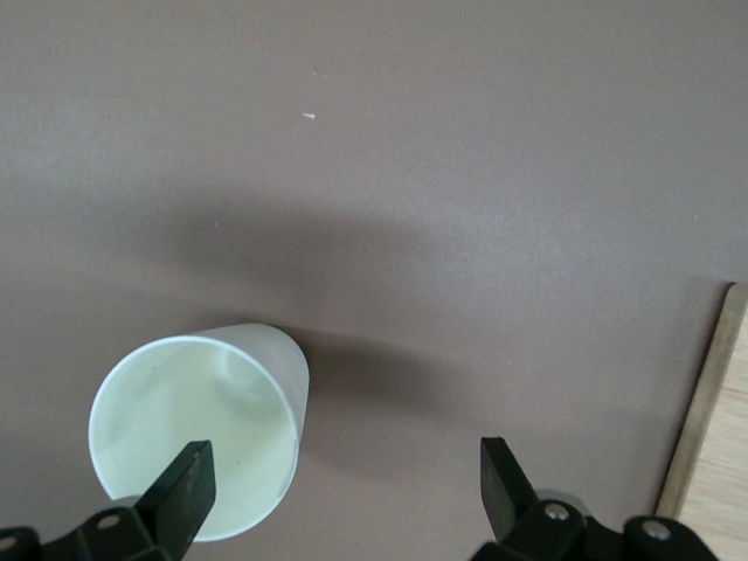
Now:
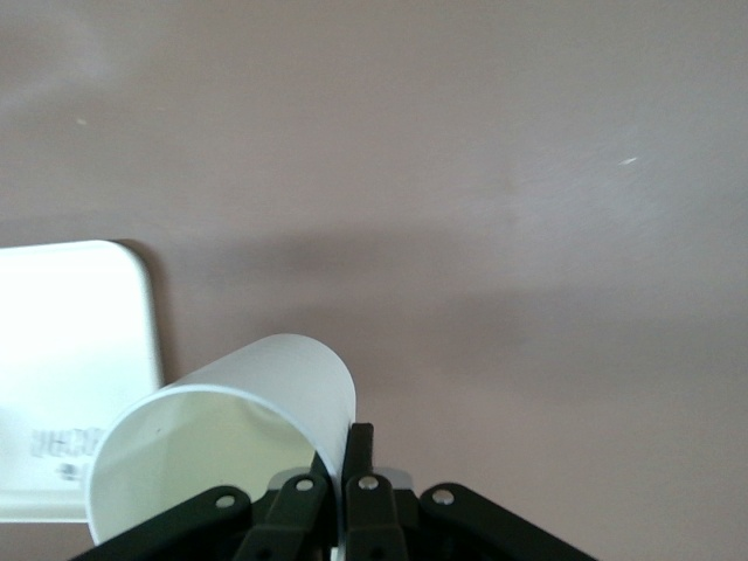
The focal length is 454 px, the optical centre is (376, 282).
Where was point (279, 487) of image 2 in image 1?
on the gripper
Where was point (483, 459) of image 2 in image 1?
[47, 431]
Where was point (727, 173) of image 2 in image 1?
[411, 164]
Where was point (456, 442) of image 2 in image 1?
[19, 400]
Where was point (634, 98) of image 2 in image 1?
[331, 37]
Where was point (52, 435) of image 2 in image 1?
out of view
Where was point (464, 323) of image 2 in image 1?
[66, 251]
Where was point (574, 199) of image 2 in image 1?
[232, 137]
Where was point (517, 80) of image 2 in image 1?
out of view
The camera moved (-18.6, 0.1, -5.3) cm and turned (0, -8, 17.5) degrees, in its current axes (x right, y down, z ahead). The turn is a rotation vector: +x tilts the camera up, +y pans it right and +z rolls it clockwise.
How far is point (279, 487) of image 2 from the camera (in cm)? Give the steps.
Same point in image 1: it moves with the camera, so can't triangulate
Depth ≈ 12.0 cm
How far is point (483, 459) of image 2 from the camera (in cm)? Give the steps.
Same point in image 1: (47, 431)
Lens distortion: small
Corrected for the turn = (47, 431) rotated by (0, 8, -17.5) degrees = (188, 495)
Disparity in x = 188 − 483 = -295 px
Pixels from centre = 188 − 376 = -188 px
Depth = (focal length × move right − pixels from centre × move ahead) / disparity = (454 × (-18.6) − (-188) × (-5.3)) / (-295) = (-8444.4 − 996.4) / (-295) = -9440.8 / (-295) = 32.0 cm
